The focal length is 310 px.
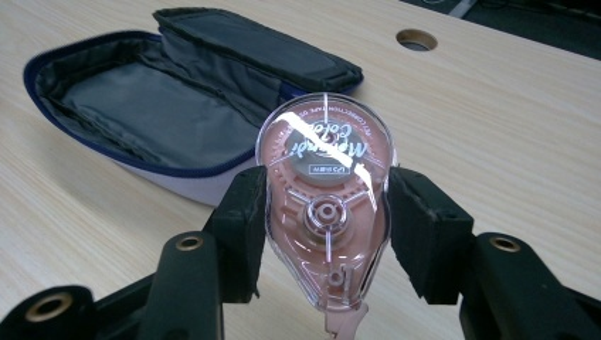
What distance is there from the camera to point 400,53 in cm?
35.4

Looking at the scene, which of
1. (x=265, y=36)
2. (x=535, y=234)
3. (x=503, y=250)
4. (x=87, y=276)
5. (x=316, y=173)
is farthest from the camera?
(x=265, y=36)

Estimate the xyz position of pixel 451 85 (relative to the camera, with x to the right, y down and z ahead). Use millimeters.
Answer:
(159, -88, 321)

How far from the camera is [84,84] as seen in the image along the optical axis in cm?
28.5

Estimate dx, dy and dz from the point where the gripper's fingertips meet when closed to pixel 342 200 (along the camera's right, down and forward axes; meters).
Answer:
(0.005, 0.003, -0.015)

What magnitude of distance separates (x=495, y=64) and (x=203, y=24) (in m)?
0.326

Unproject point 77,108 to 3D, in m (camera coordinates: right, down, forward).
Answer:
(-0.191, -0.053, 0.262)

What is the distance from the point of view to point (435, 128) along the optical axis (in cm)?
28.3

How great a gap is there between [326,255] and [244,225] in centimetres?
3.2

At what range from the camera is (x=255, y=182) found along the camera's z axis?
0.088 metres

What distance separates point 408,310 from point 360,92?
0.204 meters

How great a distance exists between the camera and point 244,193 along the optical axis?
0.269 feet

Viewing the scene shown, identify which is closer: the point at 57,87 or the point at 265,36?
the point at 57,87

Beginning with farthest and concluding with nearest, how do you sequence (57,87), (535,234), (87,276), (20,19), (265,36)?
(20,19) > (265,36) > (57,87) > (535,234) > (87,276)

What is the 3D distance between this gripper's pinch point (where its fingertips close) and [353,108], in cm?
3.6

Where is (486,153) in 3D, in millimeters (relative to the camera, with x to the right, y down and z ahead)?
(162, -14, 266)

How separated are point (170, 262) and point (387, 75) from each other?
31.5cm

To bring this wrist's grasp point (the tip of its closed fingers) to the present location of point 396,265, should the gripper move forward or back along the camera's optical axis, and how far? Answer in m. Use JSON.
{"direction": "forward", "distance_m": 0.093}

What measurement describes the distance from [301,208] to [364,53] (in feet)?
0.988

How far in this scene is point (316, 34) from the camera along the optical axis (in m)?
0.370

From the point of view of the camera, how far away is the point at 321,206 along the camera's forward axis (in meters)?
0.096

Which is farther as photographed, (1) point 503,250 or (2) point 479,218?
(2) point 479,218

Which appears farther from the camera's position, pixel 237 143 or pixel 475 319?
pixel 237 143

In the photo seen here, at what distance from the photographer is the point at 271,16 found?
1.288ft

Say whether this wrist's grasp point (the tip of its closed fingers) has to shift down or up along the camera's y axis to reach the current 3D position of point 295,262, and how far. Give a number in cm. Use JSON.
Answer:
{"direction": "down", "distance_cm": 2.2}

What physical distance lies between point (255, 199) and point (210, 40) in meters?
0.254

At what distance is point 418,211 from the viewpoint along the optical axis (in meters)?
0.077
